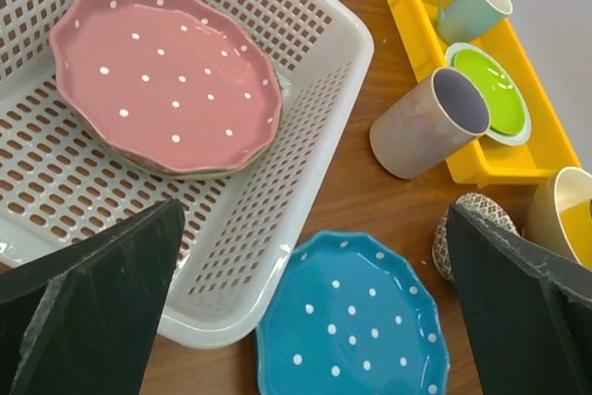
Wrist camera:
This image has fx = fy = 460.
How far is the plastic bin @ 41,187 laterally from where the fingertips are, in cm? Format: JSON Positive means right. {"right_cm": -20.6}
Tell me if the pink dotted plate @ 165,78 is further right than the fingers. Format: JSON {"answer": false}
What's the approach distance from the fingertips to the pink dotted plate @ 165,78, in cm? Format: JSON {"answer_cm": 22.0}
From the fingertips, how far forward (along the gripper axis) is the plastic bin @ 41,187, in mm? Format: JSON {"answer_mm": 110}
